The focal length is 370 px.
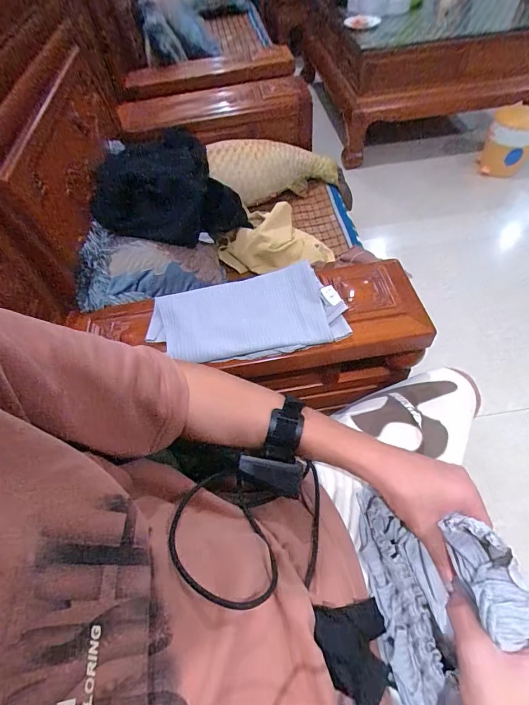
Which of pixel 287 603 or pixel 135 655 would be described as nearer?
pixel 135 655

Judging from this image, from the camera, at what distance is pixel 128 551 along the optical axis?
26.3 cm

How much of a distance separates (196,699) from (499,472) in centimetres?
105.6

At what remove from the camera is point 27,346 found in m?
0.25

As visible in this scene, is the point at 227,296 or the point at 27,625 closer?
the point at 27,625

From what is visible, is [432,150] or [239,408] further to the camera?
[432,150]

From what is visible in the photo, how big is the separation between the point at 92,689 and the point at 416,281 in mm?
1514

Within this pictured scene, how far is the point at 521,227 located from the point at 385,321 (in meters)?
1.58

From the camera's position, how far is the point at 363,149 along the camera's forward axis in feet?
6.33

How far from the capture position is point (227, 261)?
0.90 metres

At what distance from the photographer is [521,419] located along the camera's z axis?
1089mm

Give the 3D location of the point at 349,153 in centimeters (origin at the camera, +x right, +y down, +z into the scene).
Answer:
(44.4, -103.8, 192.6)

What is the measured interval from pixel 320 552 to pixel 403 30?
2.19 meters

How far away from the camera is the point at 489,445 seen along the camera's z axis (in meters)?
1.06

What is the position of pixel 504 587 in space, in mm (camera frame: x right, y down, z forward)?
(205, 201, 316)

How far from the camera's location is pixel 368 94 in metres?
1.79

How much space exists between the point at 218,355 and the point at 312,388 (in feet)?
0.66

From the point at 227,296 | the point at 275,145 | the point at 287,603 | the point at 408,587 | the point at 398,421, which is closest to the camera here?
the point at 287,603

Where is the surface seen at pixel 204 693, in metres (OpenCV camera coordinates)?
(-0.041, 0.235, 0.254)

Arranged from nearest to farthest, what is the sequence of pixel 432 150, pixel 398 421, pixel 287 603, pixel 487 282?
pixel 287 603
pixel 398 421
pixel 487 282
pixel 432 150

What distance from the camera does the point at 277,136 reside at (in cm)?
110.3

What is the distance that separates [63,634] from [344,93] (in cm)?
212.7

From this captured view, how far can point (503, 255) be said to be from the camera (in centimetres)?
159.3
